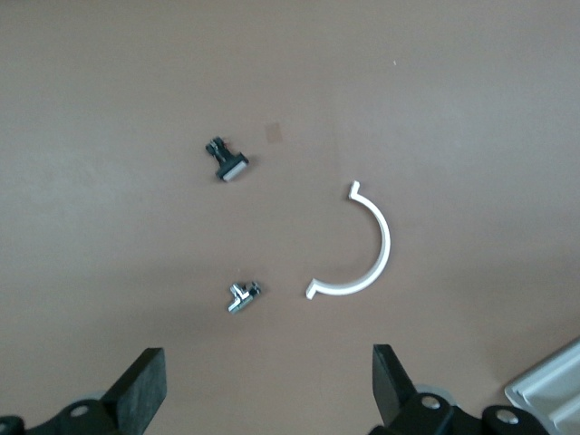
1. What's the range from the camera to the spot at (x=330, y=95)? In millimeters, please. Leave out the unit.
541
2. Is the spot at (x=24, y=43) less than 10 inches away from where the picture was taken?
no
